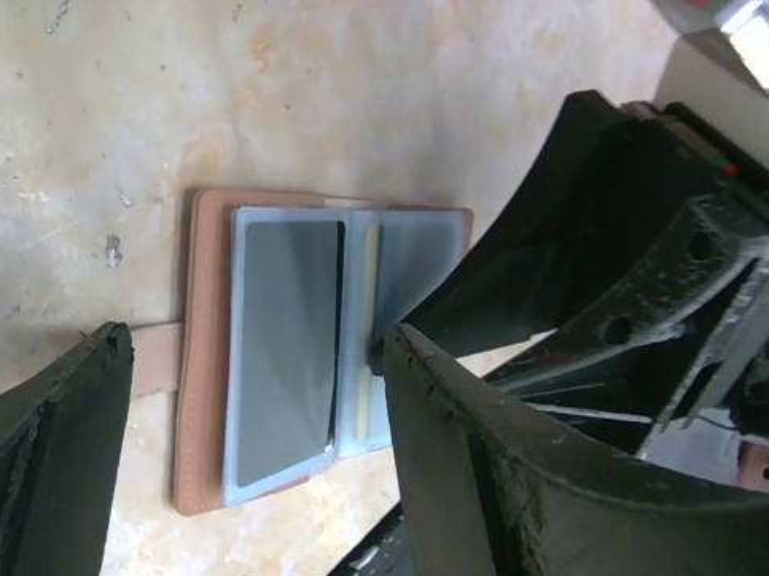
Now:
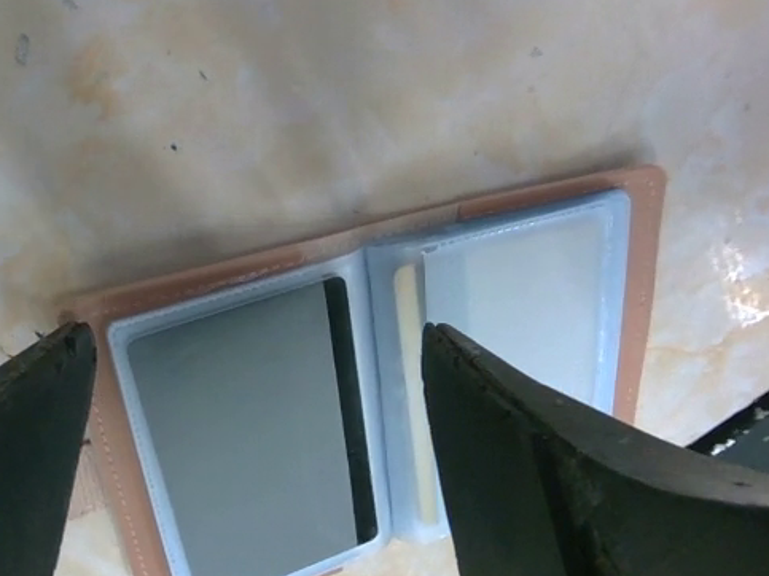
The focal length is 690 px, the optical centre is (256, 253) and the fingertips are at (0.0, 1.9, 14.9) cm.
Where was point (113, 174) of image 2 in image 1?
[257, 109]
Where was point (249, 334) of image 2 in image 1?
[301, 245]
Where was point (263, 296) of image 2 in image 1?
[313, 219]
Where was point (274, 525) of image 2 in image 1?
[291, 414]
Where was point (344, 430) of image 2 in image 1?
[332, 344]
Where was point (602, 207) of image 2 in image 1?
[456, 219]
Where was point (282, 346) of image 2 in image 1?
[313, 261]
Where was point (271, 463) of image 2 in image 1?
[296, 357]
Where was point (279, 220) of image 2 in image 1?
[323, 176]
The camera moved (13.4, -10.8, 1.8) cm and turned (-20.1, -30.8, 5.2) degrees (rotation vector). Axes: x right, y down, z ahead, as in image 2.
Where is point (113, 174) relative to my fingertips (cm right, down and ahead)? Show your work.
In image 1: (257, 109)
Lens distortion: small
Without the rotation = (257, 109) rotated by (20.1, 30.8, -5.2) degrees = (677, -258)
Disparity in x = 677 - 113 = 564 px
Pixels from centre = 677 - 256 = 421 px
Depth = (focal length × move right - pixels from centre × move ahead) / disparity = (690 × 13.4 - 421 × 1.8) / 564 = (9246 - 757.8) / 564 = 8488.2 / 564 = 15.1 cm
Right of the camera = (x - centre x) × depth / focal length = (113 - 256) × 15.1 / 690 = -3.1 cm
Down from the camera = (y - centre y) × depth / focal length = (174 - 253) × 15.1 / 690 = -1.7 cm
From the fingertips = (right, down, depth) - fingertips = (-3.1, -1.7, 15.1) - (0.0, 1.9, 14.9) = (-3.1, -3.6, 0.2) cm
Between the fingers? no
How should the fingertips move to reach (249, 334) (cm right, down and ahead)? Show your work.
In image 1: (301, 245)
Lens distortion: small
Without the rotation = (301, 245) rotated by (20.1, 30.8, -5.2) degrees = (743, -73)
Disparity in x = 743 - 249 = 494 px
Pixels from centre = 743 - 256 = 487 px
Depth = (focal length × move right - pixels from centre × move ahead) / disparity = (690 × 13.4 - 487 × 1.8) / 494 = (9246 - 876.6) / 494 = 8369.4 / 494 = 16.9 cm
Right of the camera = (x - centre x) × depth / focal length = (249 - 256) × 16.9 / 690 = -0.2 cm
Down from the camera = (y - centre y) × depth / focal length = (334 - 253) × 16.9 / 690 = 2.0 cm
From the fingertips = (right, down, depth) - fingertips = (-0.2, 2.0, 16.9) - (0.0, 1.9, 14.9) = (-0.2, 0.1, 2.0) cm
Between the fingers? maybe
